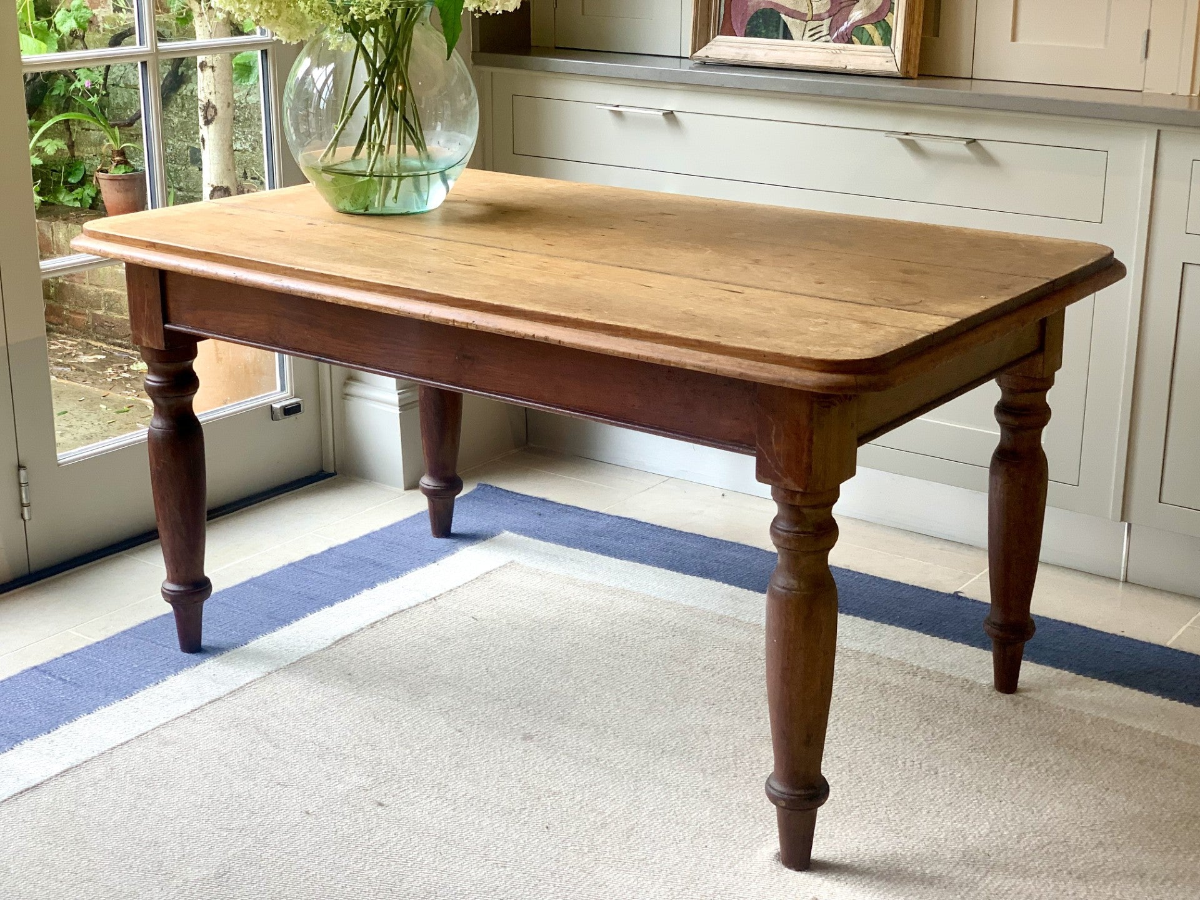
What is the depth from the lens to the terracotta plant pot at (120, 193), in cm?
295.9
